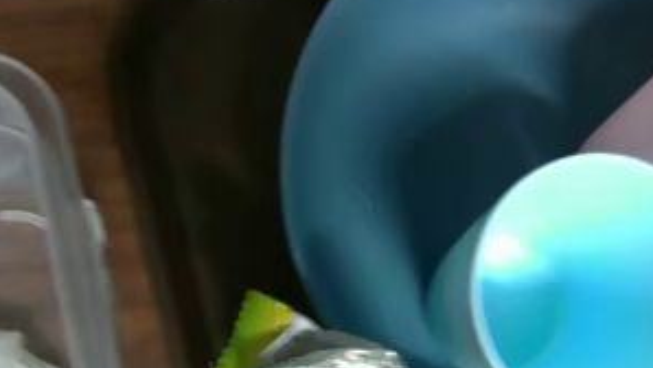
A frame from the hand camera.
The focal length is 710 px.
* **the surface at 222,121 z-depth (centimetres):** 27
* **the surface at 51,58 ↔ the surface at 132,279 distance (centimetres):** 9
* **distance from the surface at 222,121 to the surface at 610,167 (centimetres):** 14
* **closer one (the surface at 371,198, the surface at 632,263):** surface at 632,263
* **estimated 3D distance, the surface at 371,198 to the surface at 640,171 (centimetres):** 10
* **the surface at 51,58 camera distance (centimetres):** 27
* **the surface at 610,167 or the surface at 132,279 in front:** surface at 610,167
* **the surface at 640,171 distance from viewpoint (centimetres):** 19
